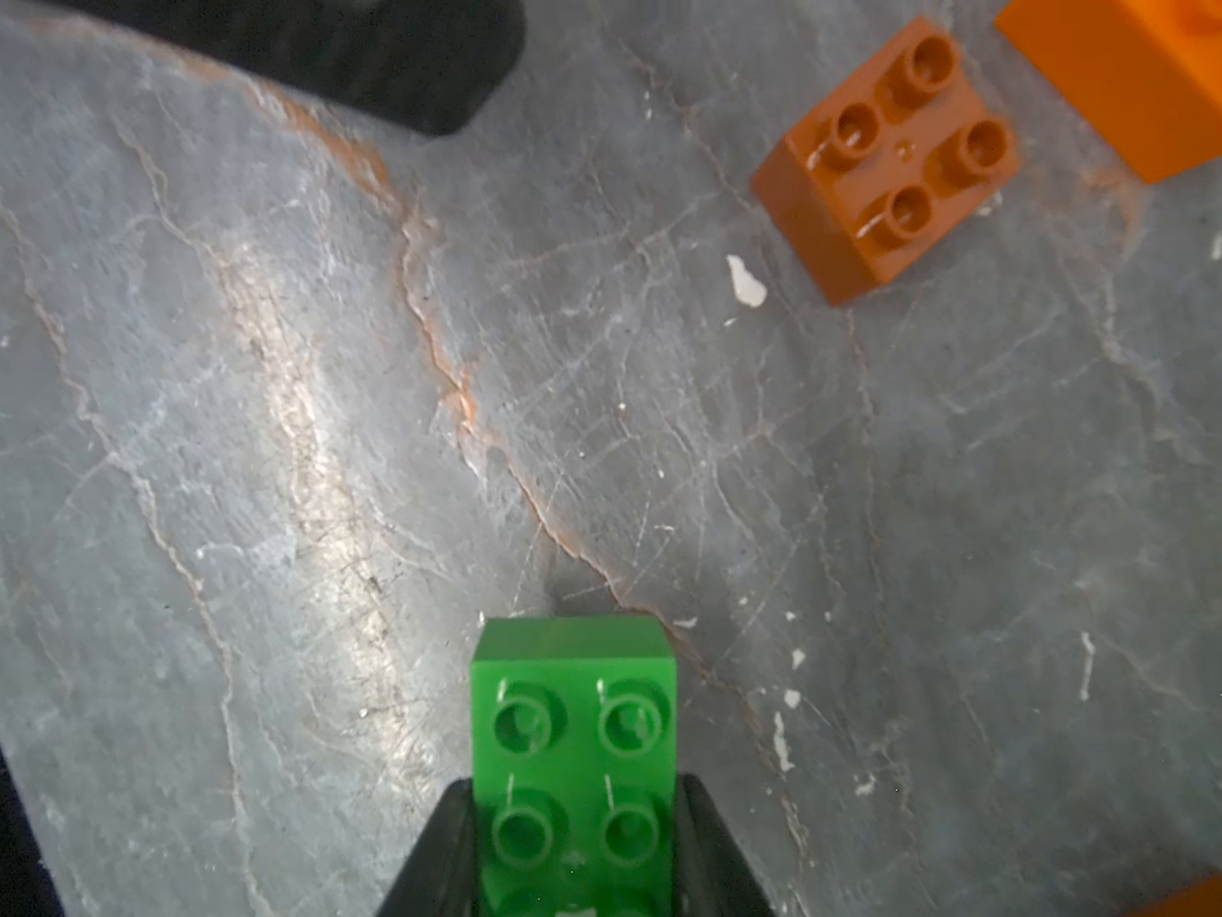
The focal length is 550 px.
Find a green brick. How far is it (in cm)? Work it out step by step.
Location: (572, 679)
Endpoints: (475, 800), (672, 800)
Size in the image = 672 - 475 = 197 px
Physical size ≈ 2.9 cm
Depth = focal length · physical size / size in the image = 550 · 2.9 / 197 = 8.1 cm
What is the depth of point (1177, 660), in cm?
13.0
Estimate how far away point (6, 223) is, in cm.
11.5
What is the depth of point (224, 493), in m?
0.12
